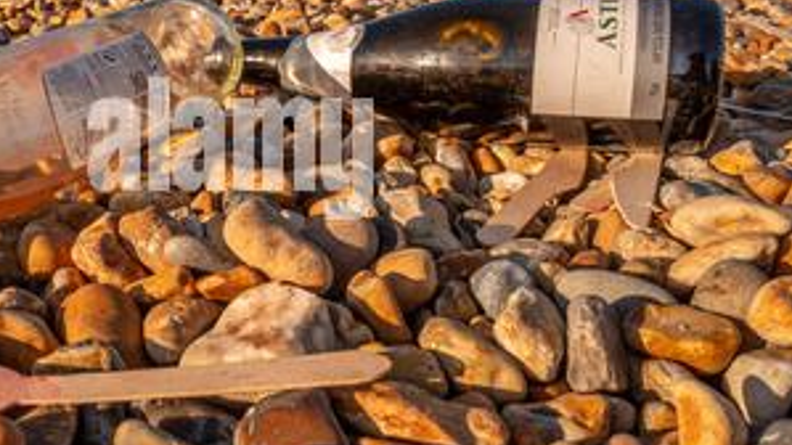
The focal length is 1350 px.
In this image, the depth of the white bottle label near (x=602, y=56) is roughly 754mm.
